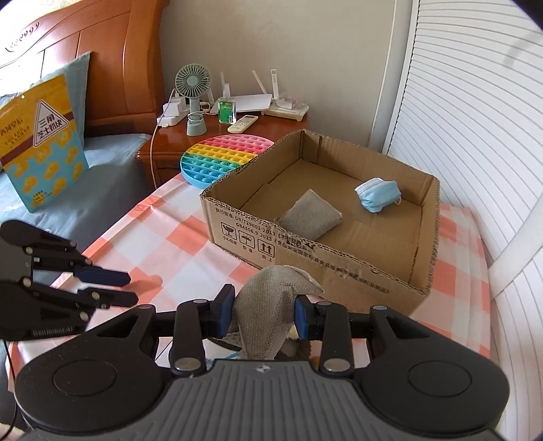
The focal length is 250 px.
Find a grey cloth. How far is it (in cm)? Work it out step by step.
Position in the image: (312, 216)
Endpoints: (294, 203), (323, 233)
Span in the image = √((323 - 294)² + (233 - 203)²) = 42 px
True span ≈ 5.3 cm
Depth = focal length · true span / span in the image = 250 · 5.3 / 42 = 31.5 cm
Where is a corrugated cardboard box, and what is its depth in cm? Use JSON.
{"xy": [379, 257], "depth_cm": 29.0}
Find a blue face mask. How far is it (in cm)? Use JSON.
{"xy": [376, 193], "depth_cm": 33.1}
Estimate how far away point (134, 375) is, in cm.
4.7
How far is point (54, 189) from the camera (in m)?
0.513
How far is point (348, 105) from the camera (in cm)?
84.8
